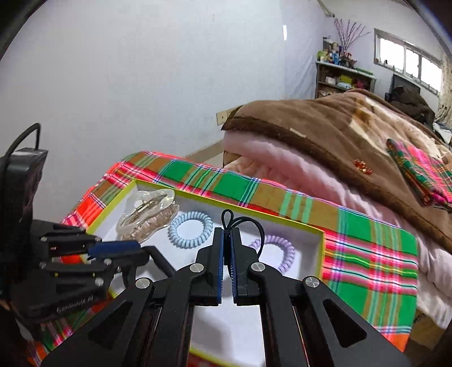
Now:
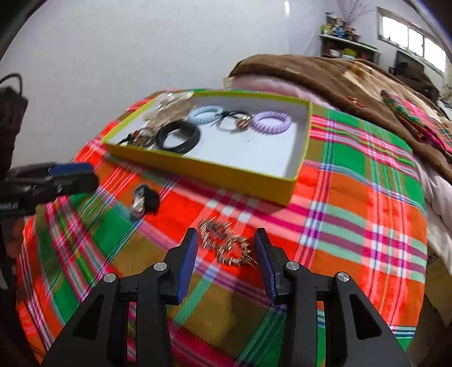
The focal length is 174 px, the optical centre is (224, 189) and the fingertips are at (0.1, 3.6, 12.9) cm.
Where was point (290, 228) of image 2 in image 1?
out of view
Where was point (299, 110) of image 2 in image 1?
[305, 236]
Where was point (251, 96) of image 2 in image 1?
[248, 212]
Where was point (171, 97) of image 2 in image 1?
[148, 197]
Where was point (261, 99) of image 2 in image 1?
[259, 218]
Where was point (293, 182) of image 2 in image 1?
out of view
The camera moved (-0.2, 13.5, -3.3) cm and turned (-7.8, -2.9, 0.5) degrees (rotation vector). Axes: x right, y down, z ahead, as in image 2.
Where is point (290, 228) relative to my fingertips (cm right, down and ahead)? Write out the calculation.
Same point in image 1: out of view, so can't triangulate
Depth ≈ 12.5 cm
Right of the camera ≈ 5.1 cm
Down from the camera ≈ 3.0 cm
From the fingertips = (right, down, depth) − fingertips = (5.1, 3.0, 12.5) − (0.1, 3.6, 12.9) = (5.0, -0.6, -0.4) cm
Between the fingers? maybe
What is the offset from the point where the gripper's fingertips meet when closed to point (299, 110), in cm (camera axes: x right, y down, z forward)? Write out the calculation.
Same point in image 1: (305, 236)
Lens distortion: too large to triangulate
Depth ≈ 20.0 cm
Right of the camera ≈ 10.0 cm
Down from the camera ≈ -10.6 cm
From the fingertips = (right, down, depth) − fingertips = (10.0, -10.6, 20.0) − (0.1, 3.6, 12.9) = (9.9, -14.2, 7.1) cm
Between the fingers? no
